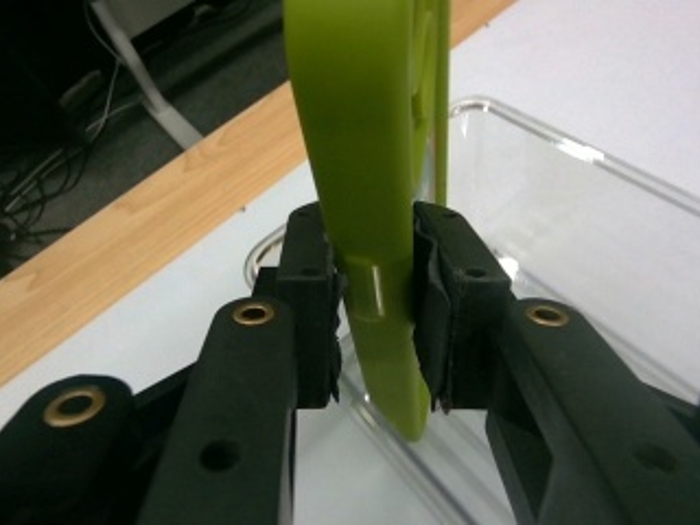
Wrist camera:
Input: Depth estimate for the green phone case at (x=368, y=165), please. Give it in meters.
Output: Somewhere near 0.077 m.
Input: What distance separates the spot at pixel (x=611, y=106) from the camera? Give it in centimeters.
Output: Roughly 24.9 cm.
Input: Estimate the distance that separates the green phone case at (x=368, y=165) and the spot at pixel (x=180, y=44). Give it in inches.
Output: Around 77.9 in, point to point.
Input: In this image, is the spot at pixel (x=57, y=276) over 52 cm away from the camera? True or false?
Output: false
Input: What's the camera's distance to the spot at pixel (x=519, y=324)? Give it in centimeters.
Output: 7.4 cm from the camera.
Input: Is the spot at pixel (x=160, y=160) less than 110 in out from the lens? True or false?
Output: true
